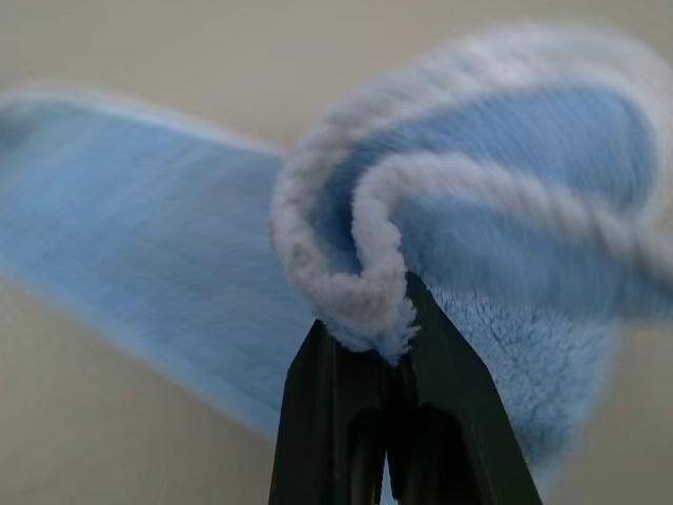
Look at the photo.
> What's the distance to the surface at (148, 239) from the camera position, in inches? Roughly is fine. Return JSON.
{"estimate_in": 8}
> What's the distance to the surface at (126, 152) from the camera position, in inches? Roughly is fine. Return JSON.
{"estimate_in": 9}
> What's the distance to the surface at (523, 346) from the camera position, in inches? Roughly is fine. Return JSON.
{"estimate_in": 4}
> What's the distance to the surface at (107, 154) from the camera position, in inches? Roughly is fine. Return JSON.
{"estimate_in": 9}
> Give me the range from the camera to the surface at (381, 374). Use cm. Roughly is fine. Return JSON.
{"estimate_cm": 6}
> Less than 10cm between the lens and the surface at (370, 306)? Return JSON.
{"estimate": true}
